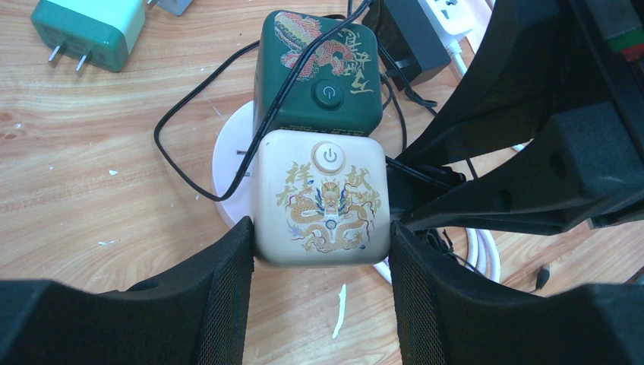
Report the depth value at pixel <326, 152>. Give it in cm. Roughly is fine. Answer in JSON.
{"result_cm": 14}
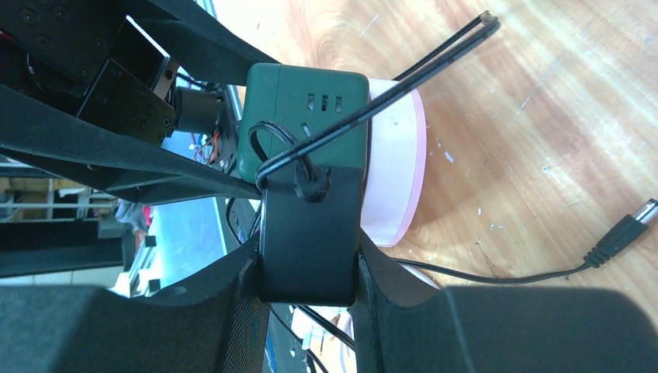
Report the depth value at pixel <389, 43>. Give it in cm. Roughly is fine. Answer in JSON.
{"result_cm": 25}
